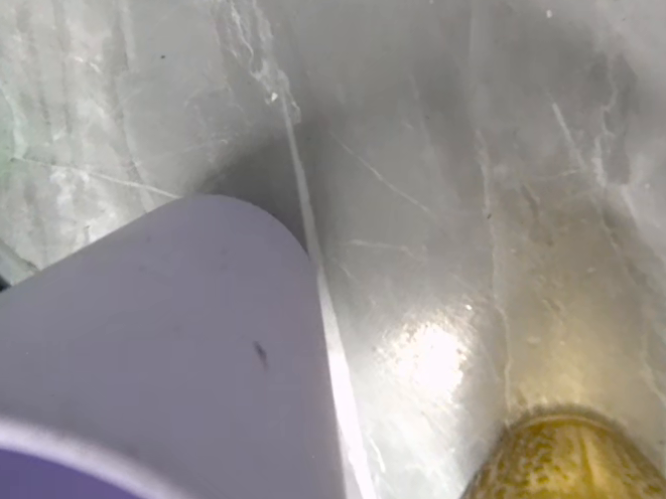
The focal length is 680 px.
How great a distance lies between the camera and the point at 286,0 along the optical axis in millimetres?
190

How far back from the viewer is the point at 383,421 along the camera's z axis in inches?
8.26

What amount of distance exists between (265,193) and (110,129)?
2.18 inches

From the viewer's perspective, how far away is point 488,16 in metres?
0.177

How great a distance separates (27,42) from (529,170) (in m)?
0.161

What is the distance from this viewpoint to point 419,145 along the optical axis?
189mm

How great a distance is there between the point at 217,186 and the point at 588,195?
108 mm

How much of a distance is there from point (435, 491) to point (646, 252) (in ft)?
0.296

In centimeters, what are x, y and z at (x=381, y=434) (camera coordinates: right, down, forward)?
(1.6, 5.1, 21.1)

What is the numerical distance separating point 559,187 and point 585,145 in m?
0.012

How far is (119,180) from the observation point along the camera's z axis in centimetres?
21.7

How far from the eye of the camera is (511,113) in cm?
18.1

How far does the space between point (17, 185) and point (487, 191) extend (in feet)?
0.505

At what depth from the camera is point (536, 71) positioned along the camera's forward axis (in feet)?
0.580

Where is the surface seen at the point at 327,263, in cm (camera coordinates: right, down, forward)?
(-0.1, 0.3, 20.4)

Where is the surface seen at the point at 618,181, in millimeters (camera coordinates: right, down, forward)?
(76, -18, 178)

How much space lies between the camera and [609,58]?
172 mm

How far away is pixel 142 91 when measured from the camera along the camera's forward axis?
20.8 centimetres
